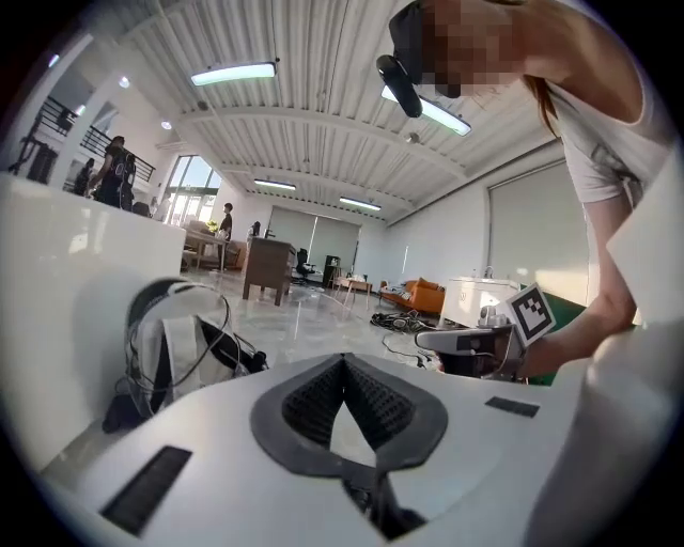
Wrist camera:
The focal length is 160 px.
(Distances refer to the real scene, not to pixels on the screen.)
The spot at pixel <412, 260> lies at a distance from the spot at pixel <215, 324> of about 14 feet.
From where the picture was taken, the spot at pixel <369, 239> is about 16 feet away.
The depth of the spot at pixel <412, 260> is 13 feet.
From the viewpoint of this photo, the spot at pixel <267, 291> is 8 feet away.
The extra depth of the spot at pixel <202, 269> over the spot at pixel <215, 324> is 9 feet.
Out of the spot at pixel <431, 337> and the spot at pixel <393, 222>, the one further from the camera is the spot at pixel <393, 222>.
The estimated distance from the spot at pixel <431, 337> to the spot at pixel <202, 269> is 14 feet.
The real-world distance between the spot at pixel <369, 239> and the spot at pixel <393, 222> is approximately 3 feet.
